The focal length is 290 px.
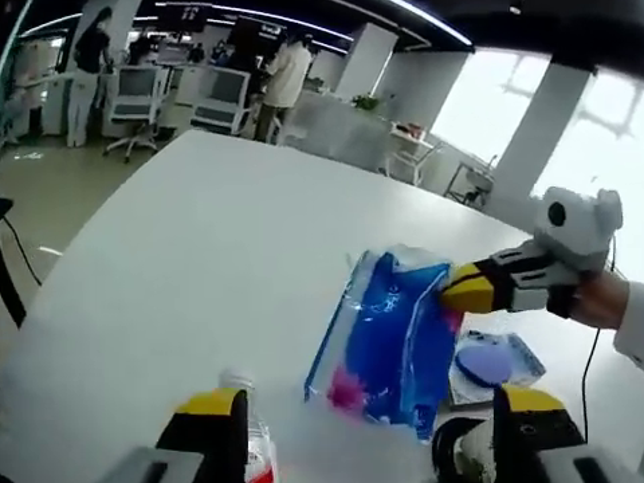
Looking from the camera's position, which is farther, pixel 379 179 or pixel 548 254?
pixel 379 179

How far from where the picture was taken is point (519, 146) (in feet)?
8.090

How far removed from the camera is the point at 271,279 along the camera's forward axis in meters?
0.370

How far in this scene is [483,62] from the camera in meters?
3.201

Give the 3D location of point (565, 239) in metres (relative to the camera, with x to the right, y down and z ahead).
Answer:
(0.207, -0.007, 0.178)

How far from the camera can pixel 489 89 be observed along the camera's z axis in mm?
3084

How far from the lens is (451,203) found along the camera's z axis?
1.069 metres

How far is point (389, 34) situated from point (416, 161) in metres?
3.820

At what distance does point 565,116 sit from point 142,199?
3320 mm

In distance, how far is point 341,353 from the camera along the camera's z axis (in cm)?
17.7

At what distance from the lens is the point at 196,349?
0.249 meters

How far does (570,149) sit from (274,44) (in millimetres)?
3302

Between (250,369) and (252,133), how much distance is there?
266.2cm

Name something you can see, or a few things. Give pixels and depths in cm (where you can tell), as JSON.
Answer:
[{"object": "small blue wipes pack", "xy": [489, 364], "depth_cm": 32.1}, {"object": "clear water bottle", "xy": [255, 478]}]

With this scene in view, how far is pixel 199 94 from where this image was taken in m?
2.097

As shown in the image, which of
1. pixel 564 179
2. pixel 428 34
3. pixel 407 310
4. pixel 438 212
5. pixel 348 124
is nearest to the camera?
pixel 407 310

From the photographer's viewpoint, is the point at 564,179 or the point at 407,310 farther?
the point at 564,179

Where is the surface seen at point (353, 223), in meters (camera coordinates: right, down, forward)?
(0.065, -0.038, 0.587)
